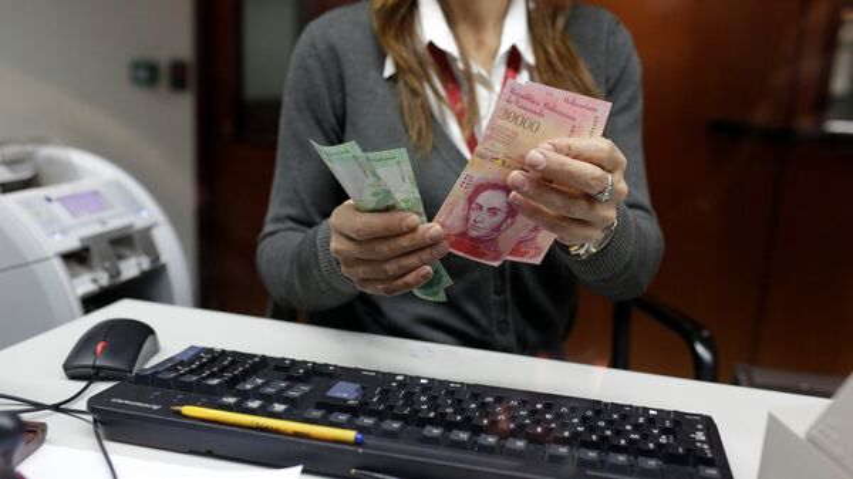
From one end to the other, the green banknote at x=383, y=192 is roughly 0.140 m.
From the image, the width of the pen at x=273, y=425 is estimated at 0.008 m.
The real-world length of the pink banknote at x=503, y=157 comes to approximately 0.153 m.
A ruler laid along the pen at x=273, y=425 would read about 0.139 m.
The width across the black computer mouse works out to 0.051 m.
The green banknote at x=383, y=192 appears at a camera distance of 0.924 m.
